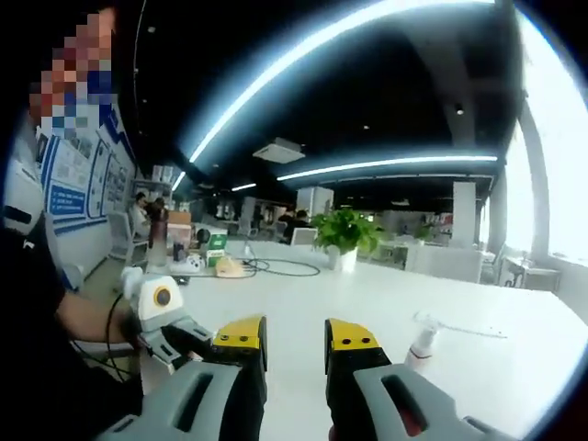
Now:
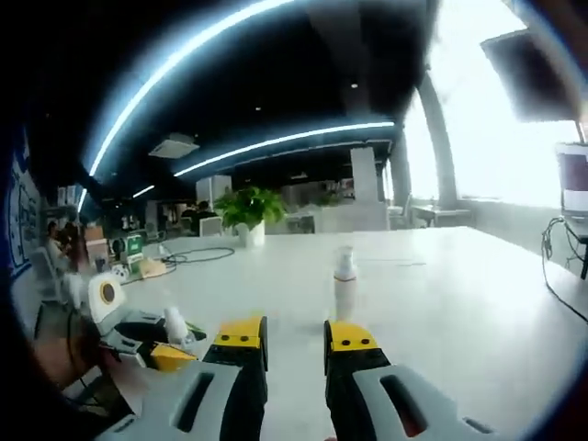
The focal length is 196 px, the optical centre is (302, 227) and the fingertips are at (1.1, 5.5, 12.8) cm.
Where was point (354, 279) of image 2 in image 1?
[431, 355]
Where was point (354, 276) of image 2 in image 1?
[432, 352]
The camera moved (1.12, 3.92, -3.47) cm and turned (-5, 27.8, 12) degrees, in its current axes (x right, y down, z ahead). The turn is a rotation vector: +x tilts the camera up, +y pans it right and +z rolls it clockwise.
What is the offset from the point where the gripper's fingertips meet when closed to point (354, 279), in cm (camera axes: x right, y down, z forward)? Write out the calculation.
Same point in image 1: (431, 355)
Lens distortion: too large to triangulate
Estimated depth ~ 26.4 cm
Right of the camera ~ 7.3 cm
Down from the camera ~ 7.4 cm
Offset = (right, down, depth) - fingertips = (7.3, 7.4, 26.4) - (1.1, 5.5, 12.8) = (6.2, 1.9, 13.6) cm
Between the fingers? no
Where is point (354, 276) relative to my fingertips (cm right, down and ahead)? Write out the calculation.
Same point in image 1: (432, 352)
Lens distortion: too large to triangulate
Estimated depth ~ 26.4 cm
Right of the camera ~ 7.3 cm
Down from the camera ~ 6.9 cm
Offset = (right, down, depth) - fingertips = (7.3, 6.9, 26.4) - (1.1, 5.5, 12.8) = (6.2, 1.4, 13.6) cm
Between the fingers? no
